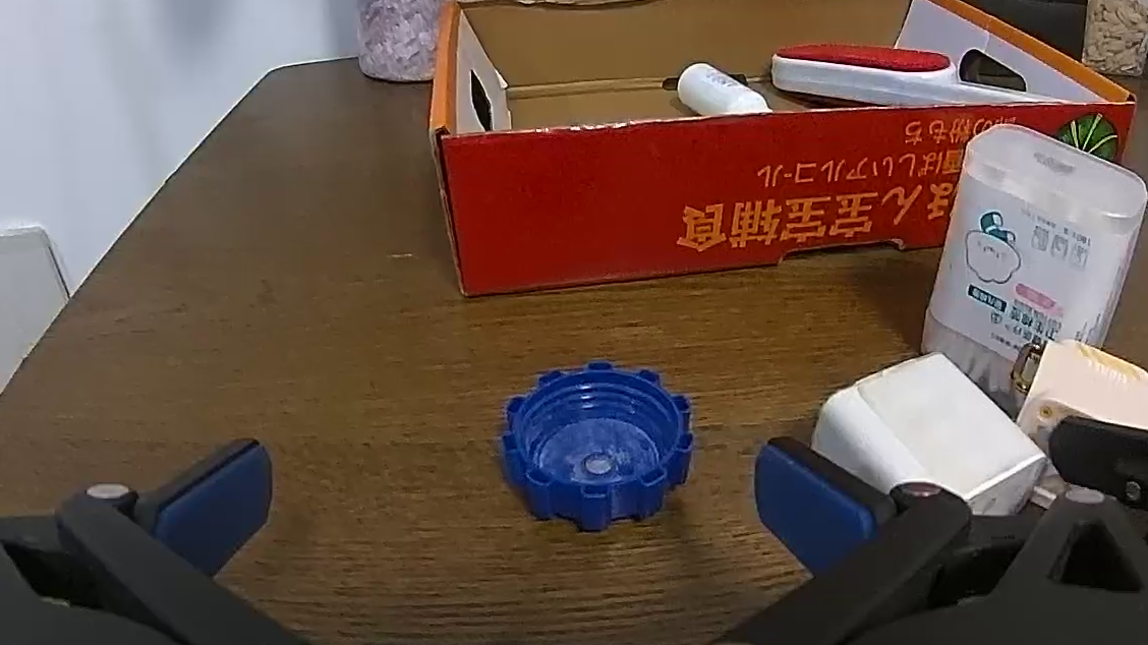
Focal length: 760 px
To grasp the blue ridged bottle cap, the gripper must open about 53 mm.
Measured in 3D, the distance from the blue ridged bottle cap at [595, 449] to the red cardboard box at [578, 173] is 104 mm.
